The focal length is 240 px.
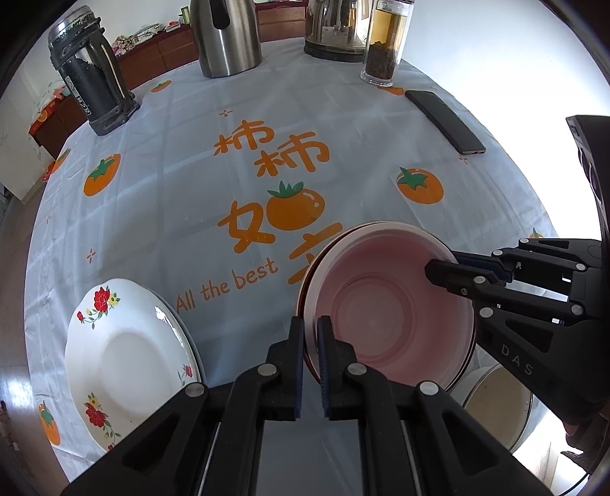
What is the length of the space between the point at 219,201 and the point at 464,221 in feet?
0.91

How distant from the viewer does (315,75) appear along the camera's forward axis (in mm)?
324

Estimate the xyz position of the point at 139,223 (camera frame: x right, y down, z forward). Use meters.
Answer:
(-0.199, -0.047, 0.223)

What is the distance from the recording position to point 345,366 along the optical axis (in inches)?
3.17

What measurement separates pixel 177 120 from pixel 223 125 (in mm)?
104

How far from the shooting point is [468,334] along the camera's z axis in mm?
124

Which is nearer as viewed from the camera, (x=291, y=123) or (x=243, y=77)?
(x=291, y=123)

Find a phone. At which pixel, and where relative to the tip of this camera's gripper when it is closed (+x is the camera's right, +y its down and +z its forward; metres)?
(444, 120), offset (0.223, -0.267, 0.151)

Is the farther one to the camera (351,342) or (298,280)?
(298,280)

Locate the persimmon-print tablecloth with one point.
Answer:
(190, 152)

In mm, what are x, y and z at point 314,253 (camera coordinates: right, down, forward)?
(6, -9, 209)

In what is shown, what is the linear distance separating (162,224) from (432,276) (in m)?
0.26

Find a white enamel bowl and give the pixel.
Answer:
(492, 404)

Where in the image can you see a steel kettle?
(228, 38)

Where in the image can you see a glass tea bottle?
(385, 41)

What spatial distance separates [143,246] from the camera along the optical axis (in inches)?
8.37

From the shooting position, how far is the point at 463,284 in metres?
0.12

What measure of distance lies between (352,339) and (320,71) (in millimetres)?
446

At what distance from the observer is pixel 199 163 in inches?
9.79

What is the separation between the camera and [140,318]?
162mm

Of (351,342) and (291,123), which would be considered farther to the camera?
(291,123)

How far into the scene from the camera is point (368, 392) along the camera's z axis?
0.210 feet

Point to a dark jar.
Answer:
(89, 76)
